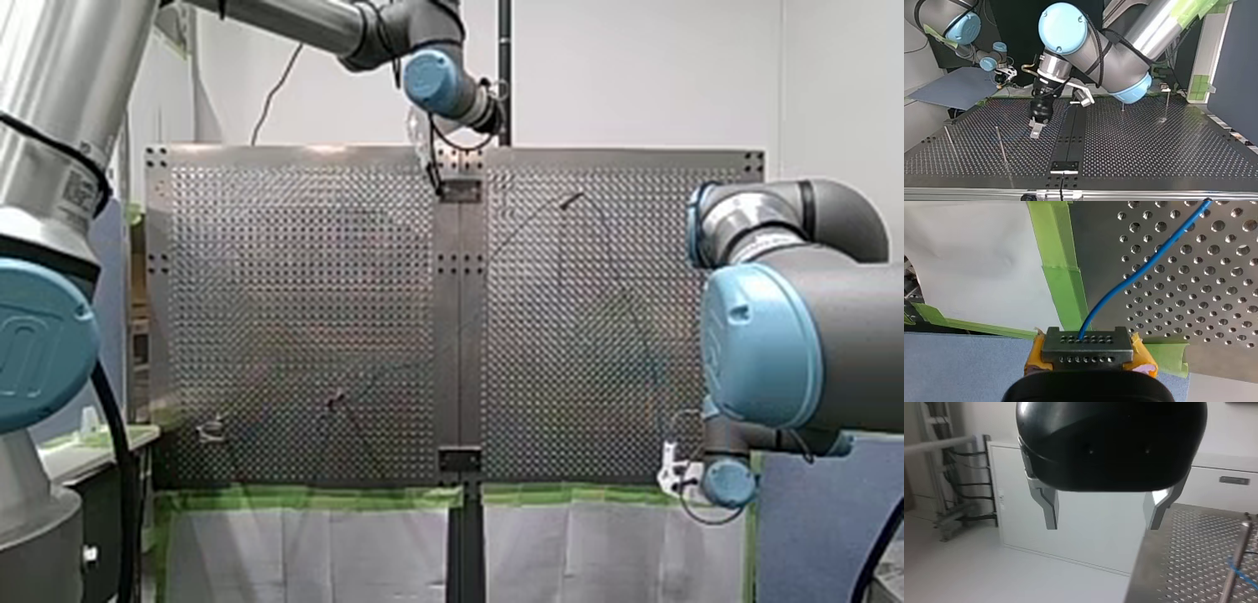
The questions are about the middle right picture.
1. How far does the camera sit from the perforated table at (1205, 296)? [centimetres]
23.4
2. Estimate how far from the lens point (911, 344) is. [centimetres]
48.7
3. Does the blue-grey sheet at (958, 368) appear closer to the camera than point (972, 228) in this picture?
No
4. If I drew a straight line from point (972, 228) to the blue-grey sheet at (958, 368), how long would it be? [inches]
12.7
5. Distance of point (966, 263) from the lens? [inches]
12.8
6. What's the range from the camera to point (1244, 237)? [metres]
0.186
